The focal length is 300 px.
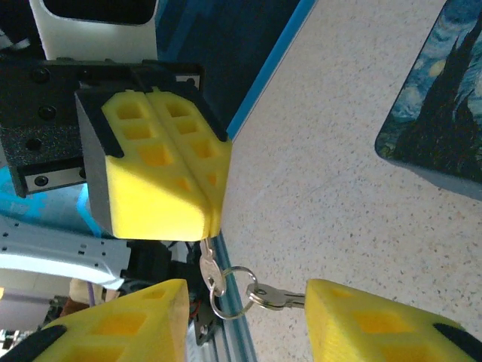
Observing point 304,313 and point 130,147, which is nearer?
point 130,147

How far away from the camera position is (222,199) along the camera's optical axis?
0.103m

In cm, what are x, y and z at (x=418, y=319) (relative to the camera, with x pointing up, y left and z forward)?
(-3.0, -3.9, 6.4)

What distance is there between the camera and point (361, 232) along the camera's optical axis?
29.1cm

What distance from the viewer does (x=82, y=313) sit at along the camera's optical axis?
0.069 meters

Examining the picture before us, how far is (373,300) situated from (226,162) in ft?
0.220

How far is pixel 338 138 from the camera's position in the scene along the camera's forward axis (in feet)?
1.191

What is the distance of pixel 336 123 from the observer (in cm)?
37.7

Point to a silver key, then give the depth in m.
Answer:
(206,258), 0.109 m

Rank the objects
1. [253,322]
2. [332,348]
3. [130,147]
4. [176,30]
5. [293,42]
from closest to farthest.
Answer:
[332,348], [130,147], [253,322], [293,42], [176,30]

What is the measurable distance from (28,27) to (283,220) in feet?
1.079

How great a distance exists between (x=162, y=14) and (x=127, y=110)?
0.564 m

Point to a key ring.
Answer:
(229, 291)

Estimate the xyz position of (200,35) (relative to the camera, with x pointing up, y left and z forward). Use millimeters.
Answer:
(309, 87, 608)

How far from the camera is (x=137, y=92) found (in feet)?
0.389

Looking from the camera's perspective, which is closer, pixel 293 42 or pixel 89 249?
pixel 89 249

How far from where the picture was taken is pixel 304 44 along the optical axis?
0.517 m

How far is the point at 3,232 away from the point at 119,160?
39.2 centimetres

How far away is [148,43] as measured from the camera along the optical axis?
13.7 centimetres
